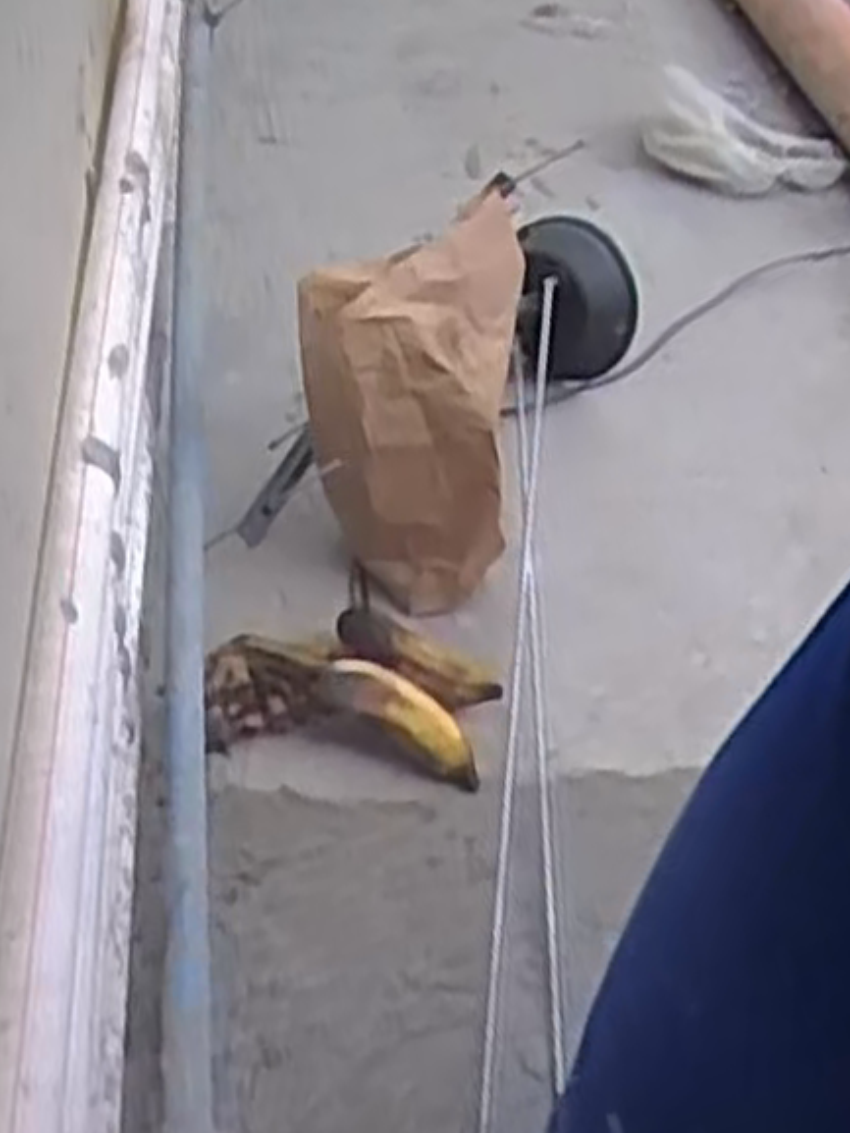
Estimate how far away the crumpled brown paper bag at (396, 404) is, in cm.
92.0
